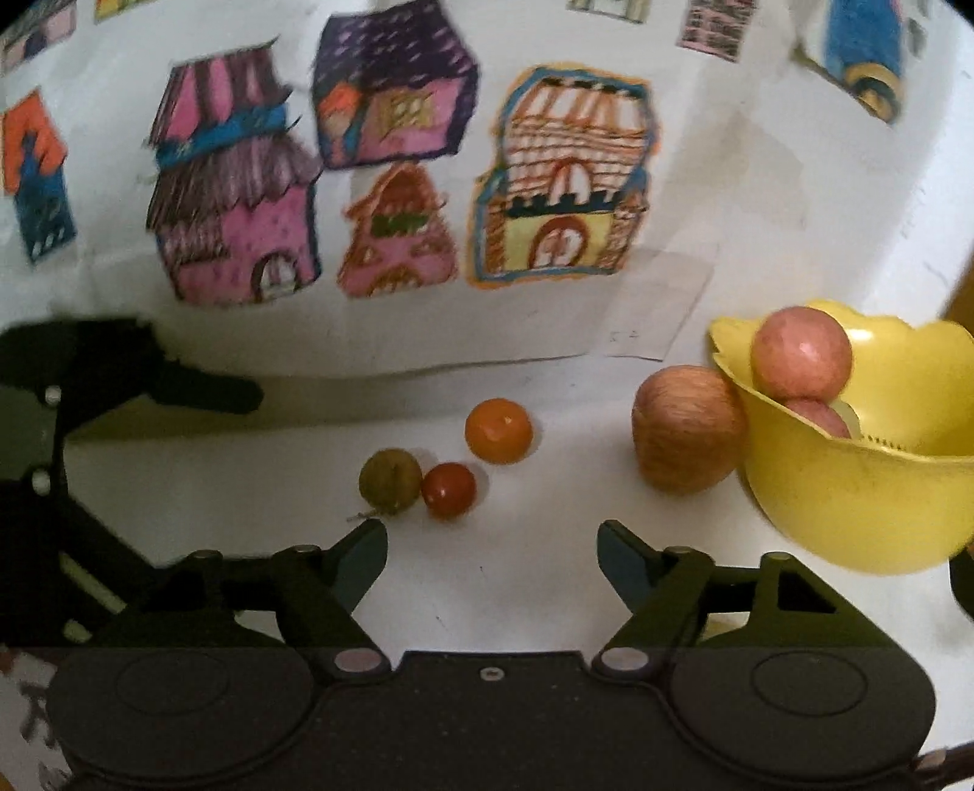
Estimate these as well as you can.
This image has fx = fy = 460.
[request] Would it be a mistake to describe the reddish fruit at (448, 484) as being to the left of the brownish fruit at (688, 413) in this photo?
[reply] No
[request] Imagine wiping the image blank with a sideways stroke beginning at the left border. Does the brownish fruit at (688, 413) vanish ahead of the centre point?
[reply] No
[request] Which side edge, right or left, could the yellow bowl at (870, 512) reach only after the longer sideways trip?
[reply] Left
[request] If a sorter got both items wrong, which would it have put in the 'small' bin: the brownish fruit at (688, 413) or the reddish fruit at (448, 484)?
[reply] The brownish fruit
